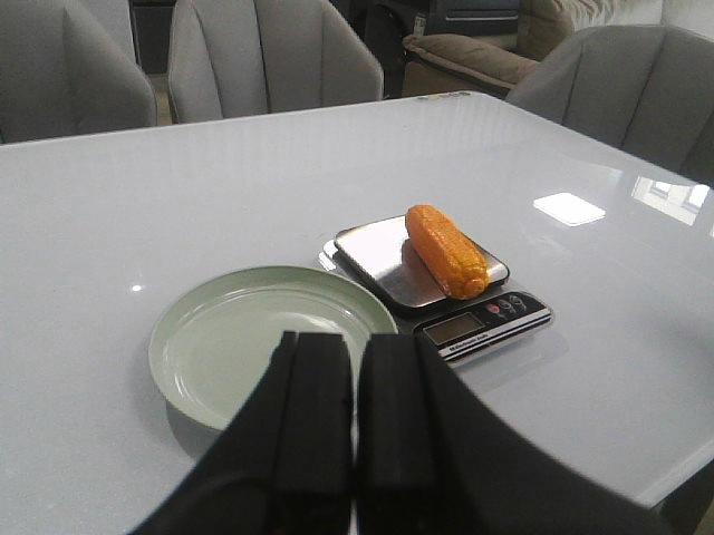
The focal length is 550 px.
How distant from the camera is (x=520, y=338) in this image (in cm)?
48.7

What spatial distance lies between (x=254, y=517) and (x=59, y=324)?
0.487 metres

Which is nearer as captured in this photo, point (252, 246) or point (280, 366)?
point (280, 366)

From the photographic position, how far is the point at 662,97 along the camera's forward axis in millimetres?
1132

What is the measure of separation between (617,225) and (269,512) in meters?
0.741

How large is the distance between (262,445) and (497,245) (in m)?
0.602

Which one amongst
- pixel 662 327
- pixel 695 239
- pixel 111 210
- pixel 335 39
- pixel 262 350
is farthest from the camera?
pixel 335 39

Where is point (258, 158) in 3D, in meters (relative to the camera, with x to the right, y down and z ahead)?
(-0.148, -0.125, 0.813)

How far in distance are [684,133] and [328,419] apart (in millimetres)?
1242

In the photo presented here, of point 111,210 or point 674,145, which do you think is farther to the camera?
point 674,145

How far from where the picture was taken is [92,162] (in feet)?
2.496

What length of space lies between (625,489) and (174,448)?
31.4 cm

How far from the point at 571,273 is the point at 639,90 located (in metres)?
0.742

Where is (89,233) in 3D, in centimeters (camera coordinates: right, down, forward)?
(-29.6, -1.0, 60.9)

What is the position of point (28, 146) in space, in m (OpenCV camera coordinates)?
(-0.470, -0.137, 0.787)

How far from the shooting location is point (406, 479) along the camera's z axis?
0.076 metres

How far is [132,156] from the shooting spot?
0.784 meters

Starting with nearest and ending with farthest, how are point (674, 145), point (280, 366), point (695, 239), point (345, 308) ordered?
1. point (280, 366)
2. point (345, 308)
3. point (695, 239)
4. point (674, 145)

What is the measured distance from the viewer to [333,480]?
7.2 cm

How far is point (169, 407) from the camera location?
40.9 centimetres

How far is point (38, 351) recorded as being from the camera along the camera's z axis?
0.451 metres

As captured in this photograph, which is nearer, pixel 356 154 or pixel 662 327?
pixel 662 327

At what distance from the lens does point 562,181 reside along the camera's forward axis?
82.5cm
